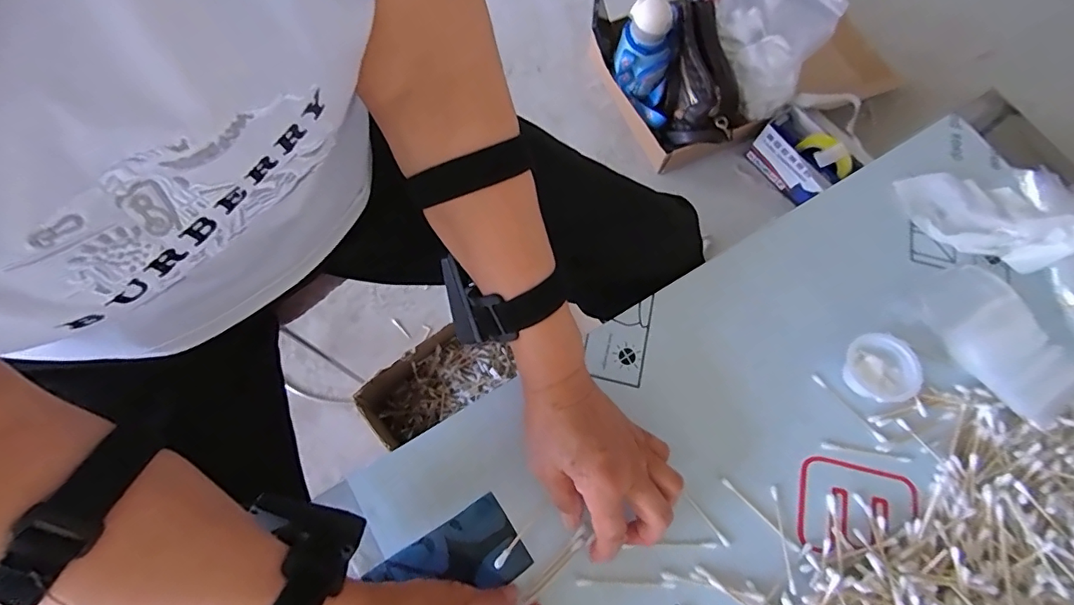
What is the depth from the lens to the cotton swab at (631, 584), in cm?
36.7
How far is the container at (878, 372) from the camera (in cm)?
41.0
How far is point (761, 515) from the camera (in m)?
0.384
